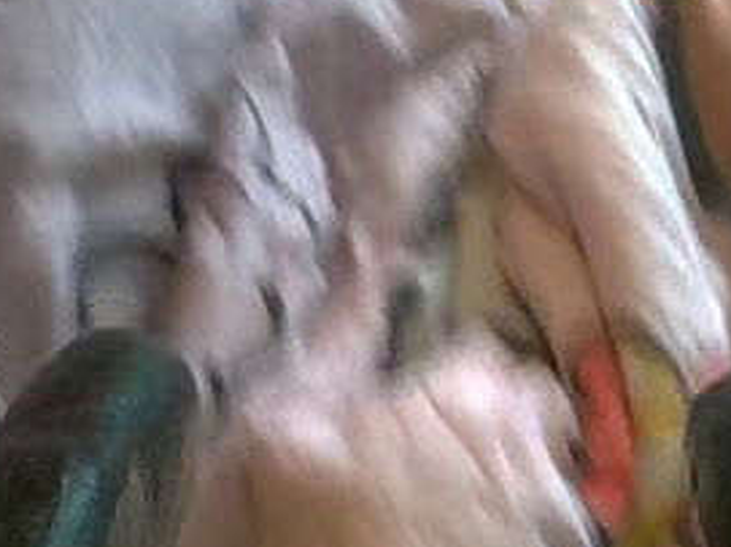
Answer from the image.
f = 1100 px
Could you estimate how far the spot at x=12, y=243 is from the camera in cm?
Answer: 28.6
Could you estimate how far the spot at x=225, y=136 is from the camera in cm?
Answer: 32.4
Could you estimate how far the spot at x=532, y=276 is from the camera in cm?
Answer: 29.9
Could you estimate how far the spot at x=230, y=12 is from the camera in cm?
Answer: 34.8
